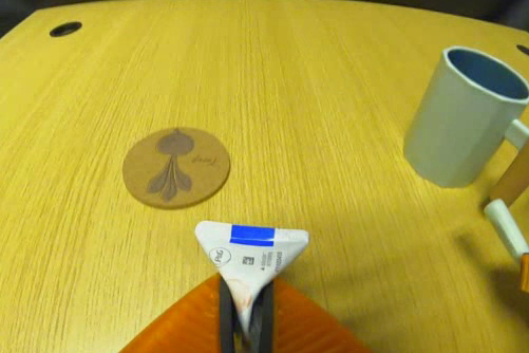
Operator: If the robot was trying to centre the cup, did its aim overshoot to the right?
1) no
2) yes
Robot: 1) no
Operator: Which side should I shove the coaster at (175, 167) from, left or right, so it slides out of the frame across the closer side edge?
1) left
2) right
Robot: 2) right
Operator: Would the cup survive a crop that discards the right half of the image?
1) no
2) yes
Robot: 1) no
